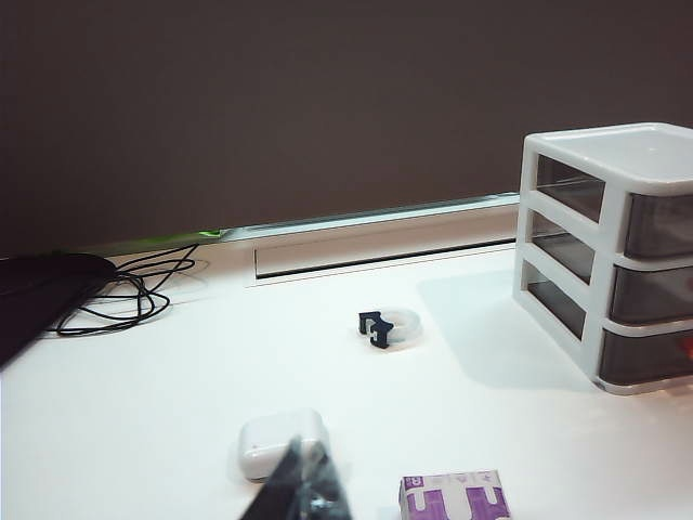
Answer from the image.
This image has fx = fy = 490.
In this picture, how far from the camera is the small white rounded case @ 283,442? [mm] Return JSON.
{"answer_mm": 309}

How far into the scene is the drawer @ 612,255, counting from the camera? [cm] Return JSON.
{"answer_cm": 33.2}

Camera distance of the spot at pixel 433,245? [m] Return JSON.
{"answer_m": 0.631}

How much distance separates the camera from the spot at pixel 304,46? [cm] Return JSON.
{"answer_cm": 58.8}

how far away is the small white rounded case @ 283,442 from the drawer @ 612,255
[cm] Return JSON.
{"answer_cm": 24.9}

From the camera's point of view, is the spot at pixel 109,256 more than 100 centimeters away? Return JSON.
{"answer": false}

